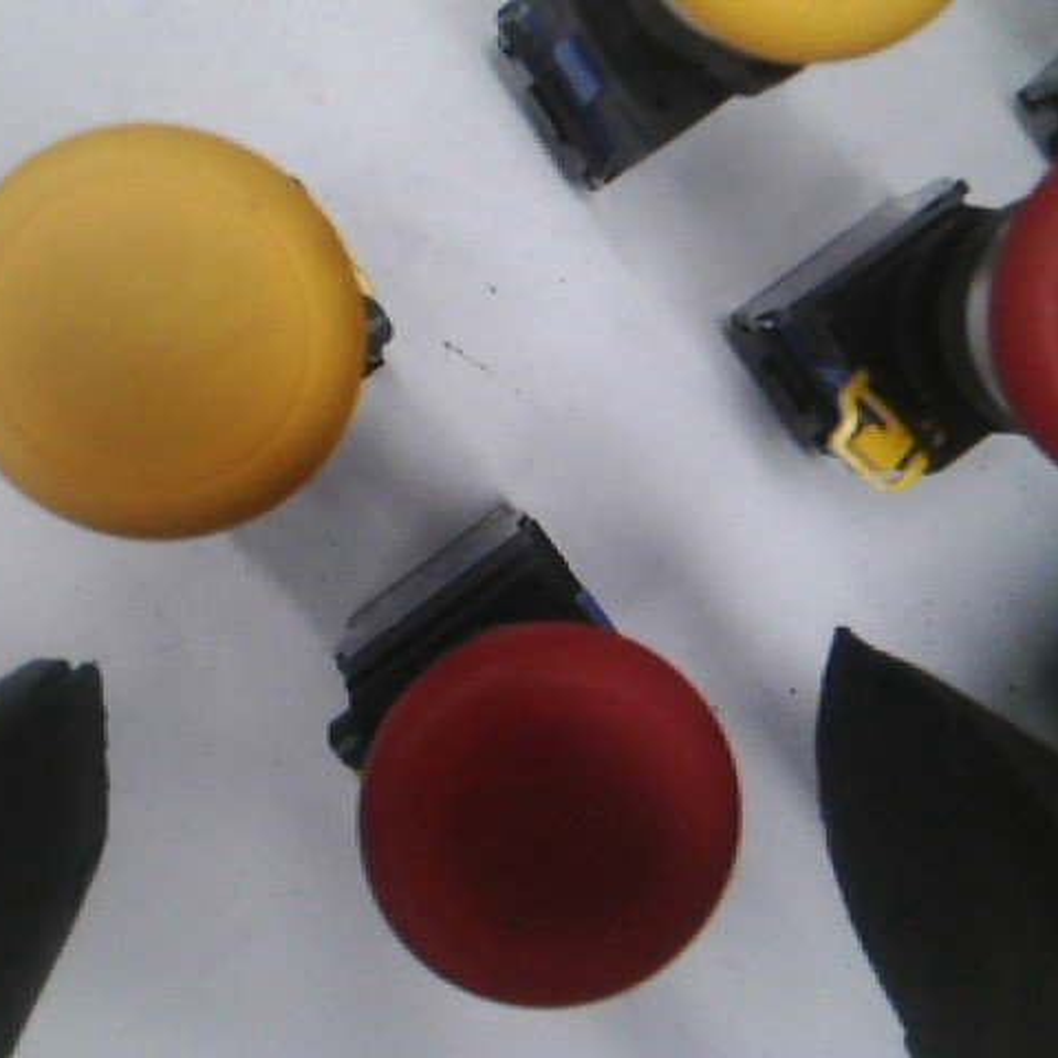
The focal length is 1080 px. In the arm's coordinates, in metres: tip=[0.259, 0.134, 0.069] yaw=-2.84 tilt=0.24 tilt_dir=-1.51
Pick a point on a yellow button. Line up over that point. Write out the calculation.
Yellow button: pixel (157, 303)
Going straight down, the gripper lands at: (460, 793)
Error right in the picture ≈ -0.030 m
Error up in the picture ≈ 0.050 m
Picture right, in the arm's axes = (cos(yaw), sin(yaw)) = (cos(-2.84), sin(-2.84)) = (-0.955, -0.297)
Picture up, in the arm's axes = (-sin(yaw), cos(yaw)) = (0.297, -0.955)
Move = error right * picture right + error up * picture up = -0.030 * (-0.955, -0.297) + 0.050 * (0.297, -0.955) = (0.043, -0.039) m
Target = tip + move = (0.259, 0.134) + (0.043, -0.039) = (0.302, 0.095) m
Length of the move = sqrt(0.043^2 + (-0.039)^2) = 0.058 m
Lined up before moving (within 0.02 m)? 0.058 >= 0.02, so no
